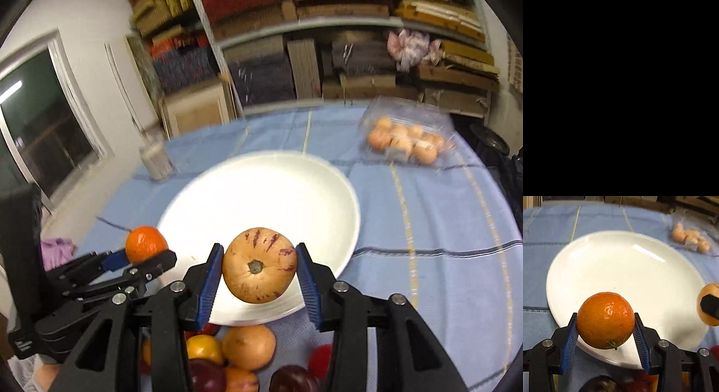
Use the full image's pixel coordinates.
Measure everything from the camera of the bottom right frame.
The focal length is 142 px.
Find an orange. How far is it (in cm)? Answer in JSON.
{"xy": [605, 320], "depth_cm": 9.1}
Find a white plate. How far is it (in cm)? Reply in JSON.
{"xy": [582, 266], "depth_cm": 23.7}
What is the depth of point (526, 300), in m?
0.192
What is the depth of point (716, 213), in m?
1.092
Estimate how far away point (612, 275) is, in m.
0.239
